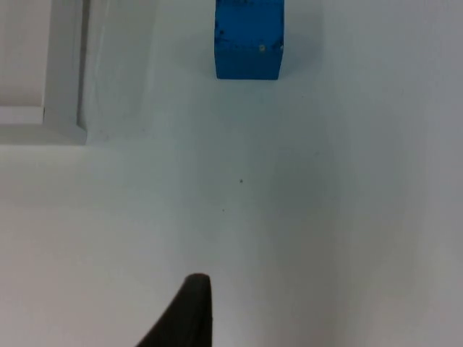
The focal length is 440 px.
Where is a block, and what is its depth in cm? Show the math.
Location: (249, 40)
Endpoints: (214, 40), (283, 40)
Apparent size = 283 - 214 = 69 px
Physical size ~ 5.0 cm
Distance from the camera = focal length * physical size / apparent size = 440 * 5.0 / 69 = 31.9 cm
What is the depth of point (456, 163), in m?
0.351
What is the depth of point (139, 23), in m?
0.380
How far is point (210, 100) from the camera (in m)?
0.365
